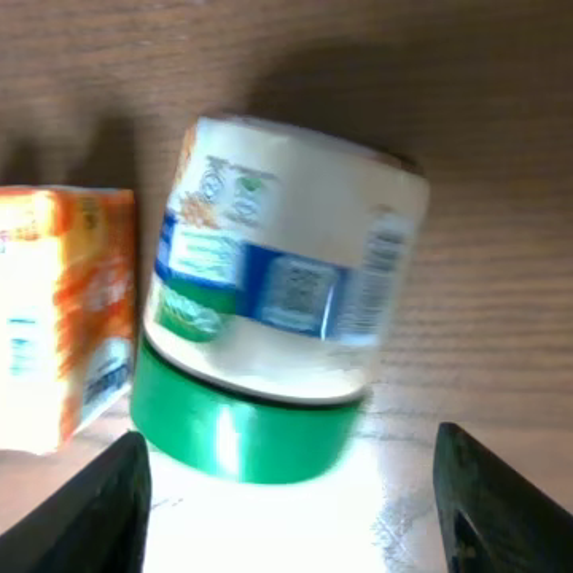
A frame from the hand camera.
[request] If a laser dot intended for the small orange tissue packet at (51, 233) fell on the green lid, would the dot be off to the left or right of where it should be?
[reply] right
[request] Which side of the green lid, right or left in the camera view, faces away from the small orange tissue packet at (51, 233)?
[reply] right
